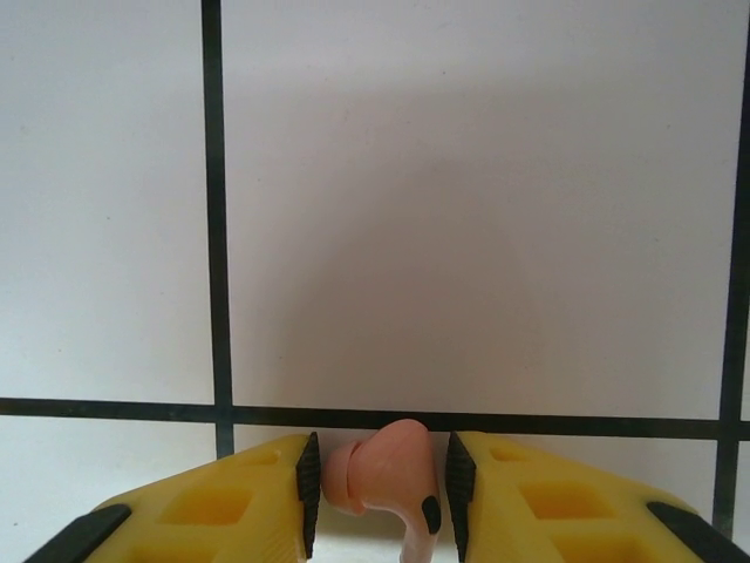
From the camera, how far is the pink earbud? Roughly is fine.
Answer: It's about 8 cm away.
